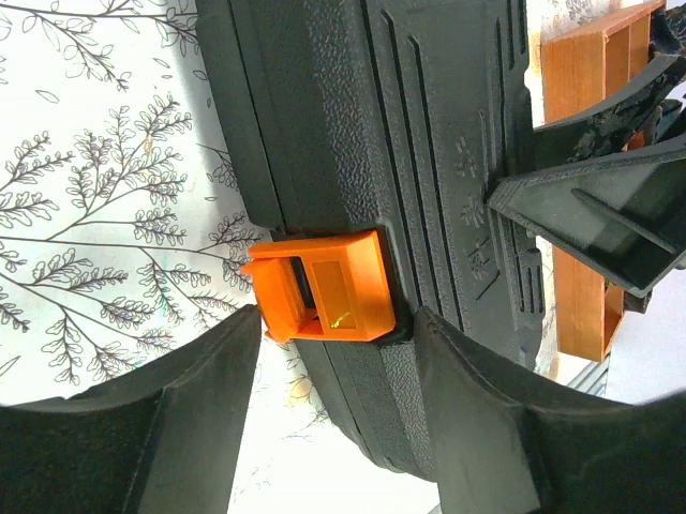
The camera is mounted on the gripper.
A gripper closing on the orange latch needs an opening of about 4.5 cm.
